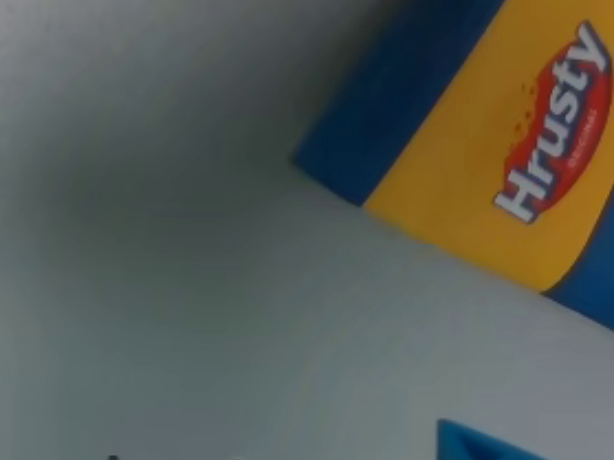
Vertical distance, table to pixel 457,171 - 3.4 centimetres
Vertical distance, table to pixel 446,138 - 3.5 centimetres
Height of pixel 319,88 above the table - 0.0 centimetres
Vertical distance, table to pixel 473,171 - 3.4 centimetres
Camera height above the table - 34.4 centimetres
